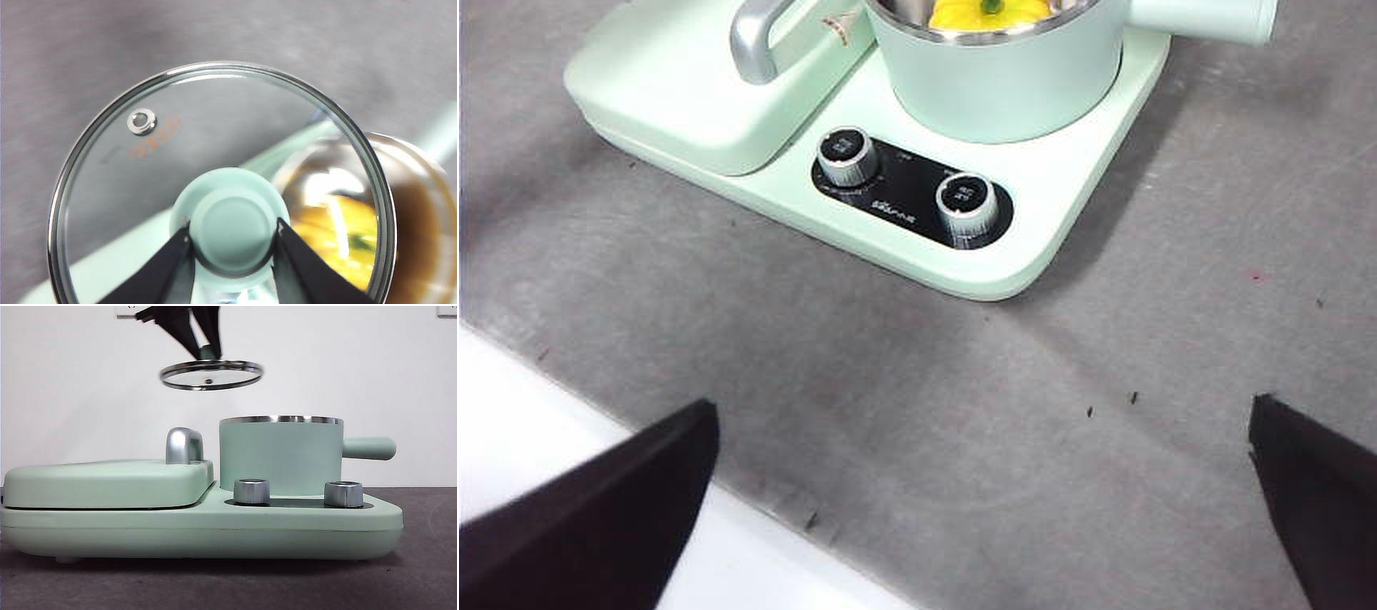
Operator: Estimate the distance between the fingertips and the yellow ribbed pumpkin located at (x=989, y=2).
Robot: Roughly 35.8 cm
